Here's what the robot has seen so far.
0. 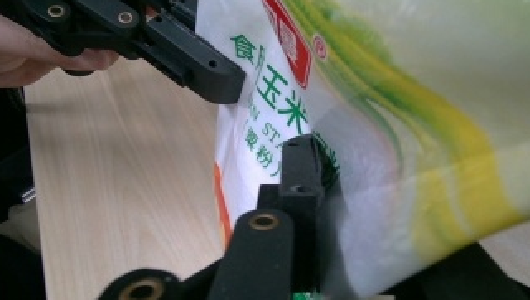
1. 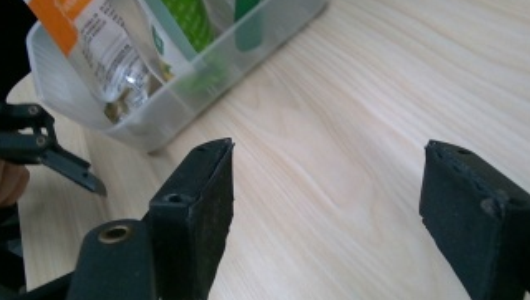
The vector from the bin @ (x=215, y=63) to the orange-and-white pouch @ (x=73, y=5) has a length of 11.3 cm.
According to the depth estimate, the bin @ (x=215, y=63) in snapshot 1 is 28.3 cm from the camera.
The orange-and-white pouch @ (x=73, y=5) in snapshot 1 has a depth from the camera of 27.7 cm.
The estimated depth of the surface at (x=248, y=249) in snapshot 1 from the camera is 23.5 cm.
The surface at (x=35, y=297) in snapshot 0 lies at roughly 34.6 cm from the camera.
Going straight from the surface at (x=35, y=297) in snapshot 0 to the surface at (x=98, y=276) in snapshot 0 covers 16.2 cm.
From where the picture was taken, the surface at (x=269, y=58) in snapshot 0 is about 12.9 cm away.
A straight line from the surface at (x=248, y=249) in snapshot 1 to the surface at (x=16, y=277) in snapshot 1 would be 42.6 cm long.
